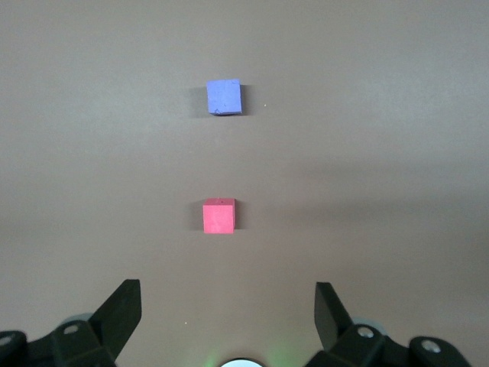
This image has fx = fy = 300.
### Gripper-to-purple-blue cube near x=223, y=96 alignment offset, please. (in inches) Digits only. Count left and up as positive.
(1.3, 7.6)

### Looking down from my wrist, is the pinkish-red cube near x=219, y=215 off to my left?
Yep.

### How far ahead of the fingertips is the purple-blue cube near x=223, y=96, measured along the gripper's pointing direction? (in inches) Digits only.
15.8

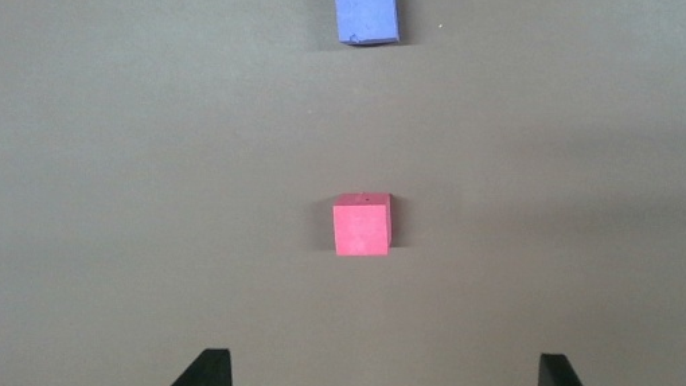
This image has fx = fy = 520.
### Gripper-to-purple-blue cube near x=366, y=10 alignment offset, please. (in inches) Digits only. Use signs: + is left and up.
(1.7, 8.3)

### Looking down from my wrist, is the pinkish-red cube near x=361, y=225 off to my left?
Yep.

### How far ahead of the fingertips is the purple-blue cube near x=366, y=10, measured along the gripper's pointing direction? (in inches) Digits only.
15.5

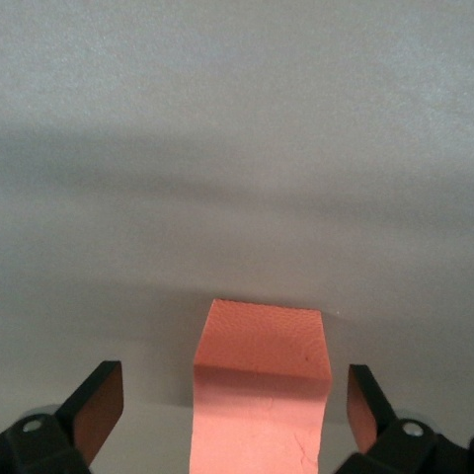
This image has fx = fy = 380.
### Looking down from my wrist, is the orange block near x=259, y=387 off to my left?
Nope.

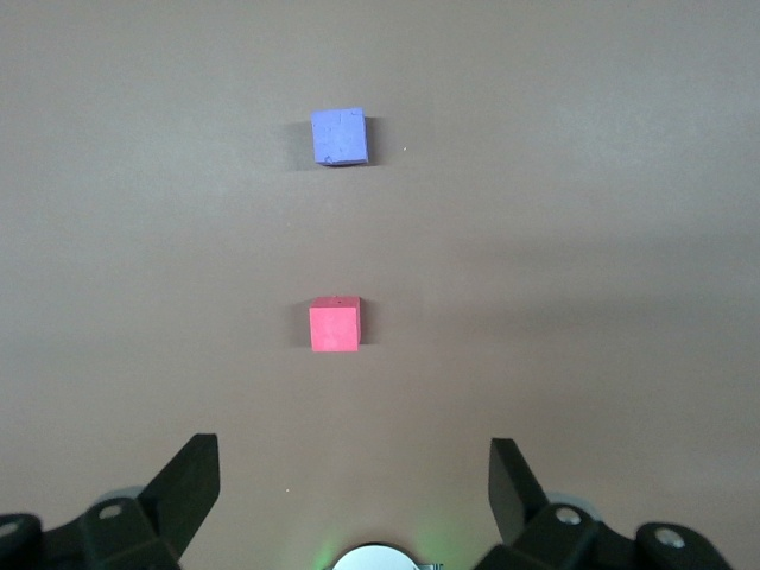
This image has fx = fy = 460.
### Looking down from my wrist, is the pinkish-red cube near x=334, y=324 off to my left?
Yep.

